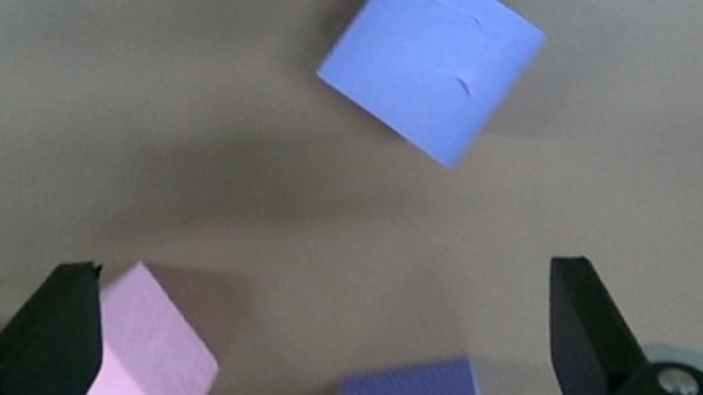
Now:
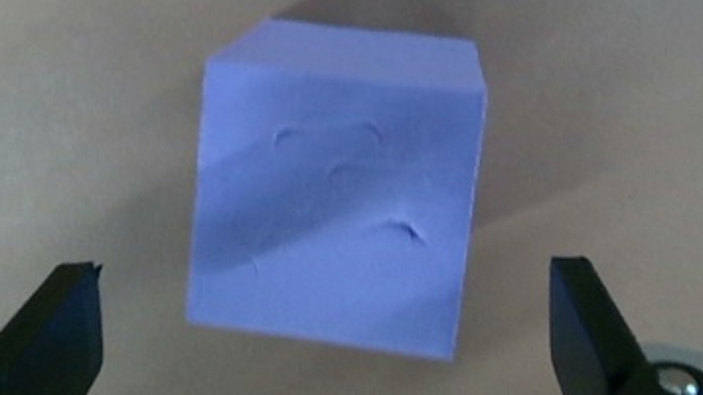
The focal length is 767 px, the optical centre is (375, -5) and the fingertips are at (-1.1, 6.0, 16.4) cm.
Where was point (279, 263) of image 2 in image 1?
[387, 66]
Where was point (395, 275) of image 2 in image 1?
[446, 107]
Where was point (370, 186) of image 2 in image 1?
[460, 53]
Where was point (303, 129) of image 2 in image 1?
[442, 4]
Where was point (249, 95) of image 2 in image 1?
out of view
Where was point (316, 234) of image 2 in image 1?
[416, 61]
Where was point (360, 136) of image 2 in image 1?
[470, 24]
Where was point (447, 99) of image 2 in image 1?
[524, 29]
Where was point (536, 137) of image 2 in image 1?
[531, 94]
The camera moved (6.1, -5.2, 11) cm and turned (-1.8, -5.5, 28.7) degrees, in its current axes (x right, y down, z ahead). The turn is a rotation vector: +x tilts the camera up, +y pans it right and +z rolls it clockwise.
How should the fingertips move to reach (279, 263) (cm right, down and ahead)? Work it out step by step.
Match in image 1: (387, 66)
Lens distortion: small
With the camera's turn undone = (387, 66) rotated by (1.8, 5.5, -28.7) degrees = (485, 11)
Parallax in y = 11 − 263 = -252 px
Pixels from centre = 11 − (-5) = 16 px
Depth = (focal length × move down − pixels from centre × move ahead) ÷ parallax = (767 × (-5.2) − 16 × 11) ÷ (-252) = (-3988.4 − 176) ÷ (-252) = -4164.4 ÷ (-252) = 16.5 cm
Right of the camera = (x − centre x) × depth ÷ focal length = (279 − 375) × 16.5 ÷ 767 = -2.1 cm
Down from the camera = (y − centre y) × depth ÷ focal length = (263 − (-5)) × 16.5 ÷ 767 = 5.8 cm
From the fingertips = (right, down, depth) − fingertips = (-2.1, 5.8, 16.5) − (-1.1, 6.0, 16.4) = (-1.0, -0.2, 0.1) cm
Is that point where the fingertips would close? yes
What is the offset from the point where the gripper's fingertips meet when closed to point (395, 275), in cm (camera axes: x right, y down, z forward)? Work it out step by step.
Match in image 1: (446, 107)
Lens distortion: small
With the camera's turn undone = (446, 107) rotated by (1.8, 5.5, -28.7) degrees = (558, 18)
Parallax in y = 18 − 275 = -257 px
Pixels from centre = 18 − (-5) = 23 px
Depth = (focal length × move down − pixels from centre × move ahead) ÷ parallax = (767 × (-5.2) − 23 × 11) ÷ (-257) = (-3988.4 − 253) ÷ (-257) = -4241.4 ÷ (-257) = 16.5 cm
Right of the camera = (x − centre x) × depth ÷ focal length = (395 − 375) × 16.5 ÷ 767 = 0.4 cm
Down from the camera = (y − centre y) × depth ÷ focal length = (275 − (-5)) × 16.5 ÷ 767 = 6.0 cm
From the fingertips = (right, down, depth) − fingertips = (0.4, 6.0, 16.5) − (-1.1, 6.0, 16.4) = (1.5, 0.0, 0.1) cm
Is that point where the fingertips would close? yes
